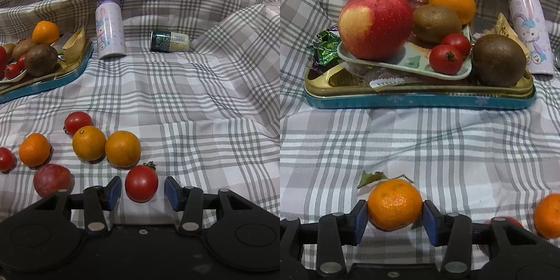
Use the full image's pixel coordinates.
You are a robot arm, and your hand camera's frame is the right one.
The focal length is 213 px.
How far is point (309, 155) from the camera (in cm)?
21.0
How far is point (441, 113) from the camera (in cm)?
23.5
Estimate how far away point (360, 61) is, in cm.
20.0
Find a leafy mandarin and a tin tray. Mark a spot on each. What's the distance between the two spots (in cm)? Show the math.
Leafy mandarin: at (395, 208), depth ~ 13.3 cm
Tin tray: at (418, 101), depth ~ 23.2 cm
Difference across the image ~ 9.8 cm
Depth difference = 23.2 - 13.3 = 9.9 cm
Straight-line distance = sqrt(difference across the image**2 + depth difference**2) = sqrt(9.8**2 + 9.9**2) = 13.9 cm
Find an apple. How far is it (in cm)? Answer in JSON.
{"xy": [375, 25], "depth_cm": 16.0}
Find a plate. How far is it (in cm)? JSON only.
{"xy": [409, 65], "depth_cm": 21.0}
